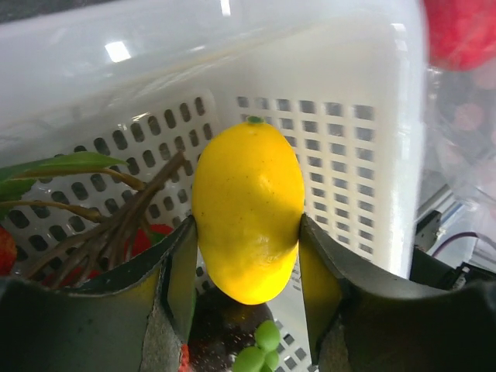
(1) What's the grasp width for the food located at [249, 193]?
Solution: Around 2.0 inches across.
(2) how long is the food located at [249, 193]
Solution: It measures roughly 3.5 inches.
(3) Range to the food located at [249, 193]?
Solution: Depth: 5.0 inches.
